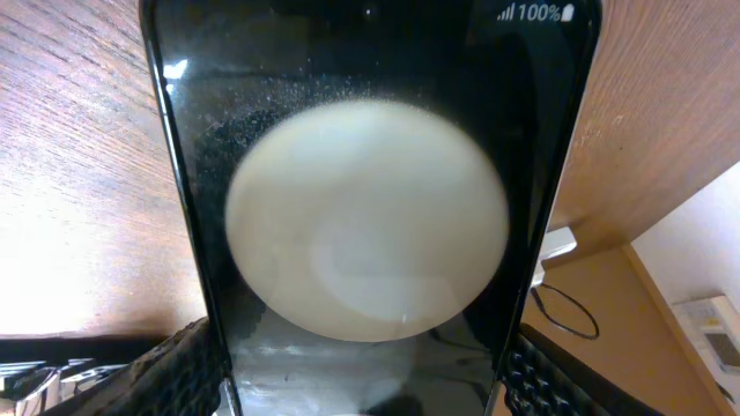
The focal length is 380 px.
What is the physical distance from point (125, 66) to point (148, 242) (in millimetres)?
147

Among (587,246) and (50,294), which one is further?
(587,246)

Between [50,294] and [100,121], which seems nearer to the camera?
[100,121]

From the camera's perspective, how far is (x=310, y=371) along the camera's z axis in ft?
0.314

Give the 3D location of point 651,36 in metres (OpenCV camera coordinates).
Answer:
(0.140, -0.086, 0.185)

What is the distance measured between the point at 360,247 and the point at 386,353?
0.032 m

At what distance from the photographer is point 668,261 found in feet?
2.287

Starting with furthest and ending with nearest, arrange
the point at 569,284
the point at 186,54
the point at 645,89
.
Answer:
1. the point at 569,284
2. the point at 645,89
3. the point at 186,54

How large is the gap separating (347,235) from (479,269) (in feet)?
0.095

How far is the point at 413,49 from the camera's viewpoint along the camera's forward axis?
0.062m

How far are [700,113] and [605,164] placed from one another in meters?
0.072

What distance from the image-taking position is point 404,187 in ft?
0.235

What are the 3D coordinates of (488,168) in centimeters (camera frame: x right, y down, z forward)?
(2.2, -0.8, 7.0)

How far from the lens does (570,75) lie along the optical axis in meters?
0.062

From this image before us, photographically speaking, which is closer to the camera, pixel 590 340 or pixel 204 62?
pixel 204 62

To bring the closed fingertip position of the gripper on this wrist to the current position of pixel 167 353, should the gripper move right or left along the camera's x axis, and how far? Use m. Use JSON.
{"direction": "left", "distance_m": 0.039}

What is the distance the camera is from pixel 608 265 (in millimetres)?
840

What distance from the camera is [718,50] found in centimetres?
21.2

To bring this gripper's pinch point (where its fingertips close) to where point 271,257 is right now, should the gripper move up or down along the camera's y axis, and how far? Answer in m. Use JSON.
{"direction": "up", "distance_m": 0.023}

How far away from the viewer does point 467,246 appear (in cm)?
7.7

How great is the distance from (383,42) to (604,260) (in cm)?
95.5

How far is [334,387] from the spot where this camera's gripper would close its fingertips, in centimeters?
1.7

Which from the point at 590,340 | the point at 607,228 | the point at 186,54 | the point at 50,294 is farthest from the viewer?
the point at 590,340

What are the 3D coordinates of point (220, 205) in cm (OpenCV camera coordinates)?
(-3.0, -0.1, 7.5)

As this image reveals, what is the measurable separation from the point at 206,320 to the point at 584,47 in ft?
0.308

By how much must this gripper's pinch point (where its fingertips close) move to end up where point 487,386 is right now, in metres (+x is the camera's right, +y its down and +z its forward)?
(0.031, 0.012, 0.002)

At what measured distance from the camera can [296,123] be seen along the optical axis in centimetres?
6.7
